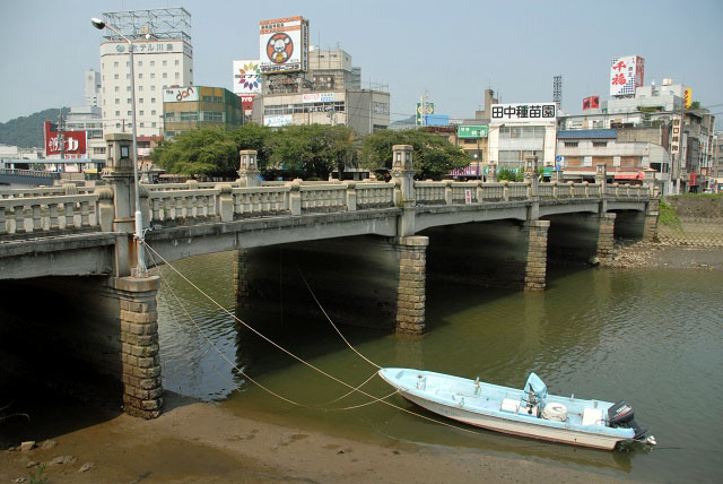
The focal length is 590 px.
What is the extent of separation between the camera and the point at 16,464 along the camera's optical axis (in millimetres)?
11789

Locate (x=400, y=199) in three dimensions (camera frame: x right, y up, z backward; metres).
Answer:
(1.44, 1.56, -21.88)

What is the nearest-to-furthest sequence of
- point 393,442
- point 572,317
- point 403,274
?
1. point 393,442
2. point 403,274
3. point 572,317

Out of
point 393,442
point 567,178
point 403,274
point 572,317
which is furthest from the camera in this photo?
point 567,178

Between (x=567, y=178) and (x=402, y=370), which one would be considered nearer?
(x=402, y=370)

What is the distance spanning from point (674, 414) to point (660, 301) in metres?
15.6

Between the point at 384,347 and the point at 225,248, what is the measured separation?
7578mm

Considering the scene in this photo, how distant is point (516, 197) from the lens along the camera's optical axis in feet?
99.3

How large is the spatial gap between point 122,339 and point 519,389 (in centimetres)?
1038

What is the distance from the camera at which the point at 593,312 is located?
2756 centimetres

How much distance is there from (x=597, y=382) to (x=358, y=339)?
817 cm

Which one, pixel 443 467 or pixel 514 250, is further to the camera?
pixel 514 250

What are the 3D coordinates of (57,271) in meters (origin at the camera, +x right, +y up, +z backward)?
(-6.42, -0.63, -12.52)

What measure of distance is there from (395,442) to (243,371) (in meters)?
6.55

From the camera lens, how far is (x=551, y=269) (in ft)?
126

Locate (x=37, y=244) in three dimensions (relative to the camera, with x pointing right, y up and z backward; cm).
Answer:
(-648, -6, -1189)

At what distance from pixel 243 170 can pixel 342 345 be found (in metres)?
7.34

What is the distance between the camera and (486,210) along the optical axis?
27516mm

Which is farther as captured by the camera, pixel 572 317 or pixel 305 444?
pixel 572 317

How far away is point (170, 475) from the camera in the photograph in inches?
456

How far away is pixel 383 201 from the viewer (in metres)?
21.4

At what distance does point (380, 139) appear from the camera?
2281 inches

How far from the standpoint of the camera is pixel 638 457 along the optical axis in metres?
13.4
